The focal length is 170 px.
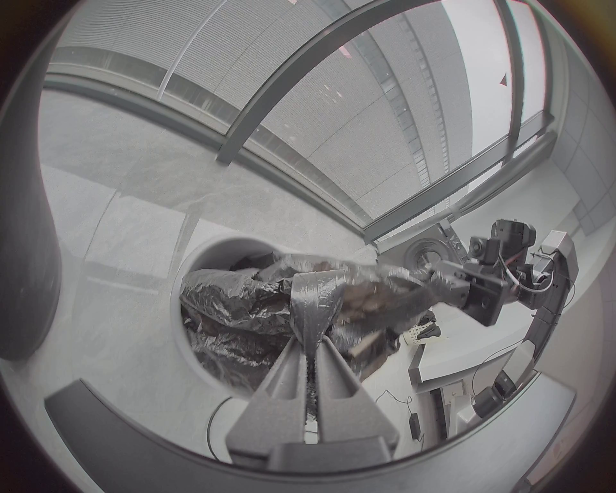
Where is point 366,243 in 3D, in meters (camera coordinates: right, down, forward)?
(0.575, -0.033, 1.640)

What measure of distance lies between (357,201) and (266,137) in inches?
32.73

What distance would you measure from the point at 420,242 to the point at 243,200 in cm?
152.8

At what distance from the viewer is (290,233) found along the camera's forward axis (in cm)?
77.2

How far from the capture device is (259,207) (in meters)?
0.70

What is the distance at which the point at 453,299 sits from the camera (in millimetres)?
132

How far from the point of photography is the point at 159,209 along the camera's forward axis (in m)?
0.36

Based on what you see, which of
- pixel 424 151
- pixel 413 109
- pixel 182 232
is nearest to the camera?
pixel 182 232

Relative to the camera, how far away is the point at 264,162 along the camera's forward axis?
815mm

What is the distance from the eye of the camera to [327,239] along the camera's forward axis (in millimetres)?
1033

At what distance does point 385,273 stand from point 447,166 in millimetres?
1539

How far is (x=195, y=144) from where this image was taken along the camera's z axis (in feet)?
1.82

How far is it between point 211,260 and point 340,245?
3.302 feet

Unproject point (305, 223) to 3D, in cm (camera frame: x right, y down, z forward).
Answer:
(-2.5, -13.3, 92.4)

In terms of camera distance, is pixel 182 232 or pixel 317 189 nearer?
pixel 182 232

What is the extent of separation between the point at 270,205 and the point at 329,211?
21.68 inches

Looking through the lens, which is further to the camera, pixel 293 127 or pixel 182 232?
pixel 293 127

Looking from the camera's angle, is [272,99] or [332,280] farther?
[272,99]

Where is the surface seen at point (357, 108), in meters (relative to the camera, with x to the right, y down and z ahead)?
(0.234, -0.673, 0.650)

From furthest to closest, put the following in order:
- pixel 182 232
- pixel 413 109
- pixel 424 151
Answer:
pixel 424 151, pixel 413 109, pixel 182 232

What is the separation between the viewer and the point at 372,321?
5.85 inches

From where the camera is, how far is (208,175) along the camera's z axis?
0.55 meters

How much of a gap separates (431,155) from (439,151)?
0.251 ft
